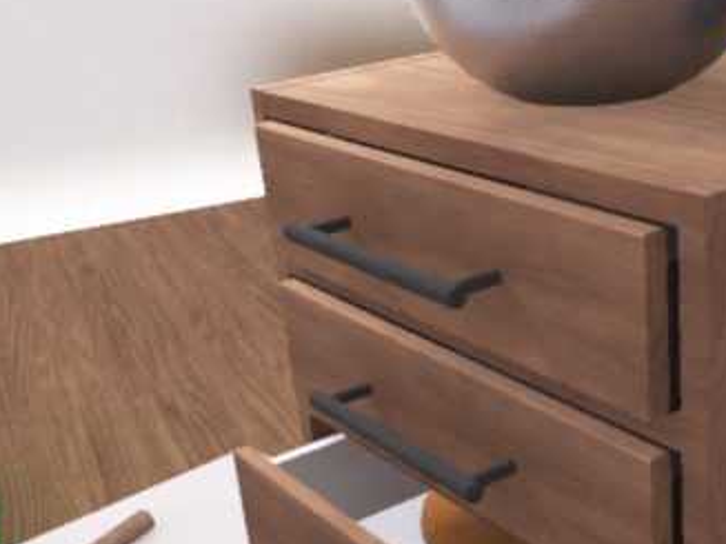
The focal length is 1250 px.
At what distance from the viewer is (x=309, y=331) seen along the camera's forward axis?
0.781 m

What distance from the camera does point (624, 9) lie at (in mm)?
577

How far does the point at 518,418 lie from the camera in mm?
601

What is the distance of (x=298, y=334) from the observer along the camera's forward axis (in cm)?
79.6

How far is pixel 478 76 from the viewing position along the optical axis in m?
0.652
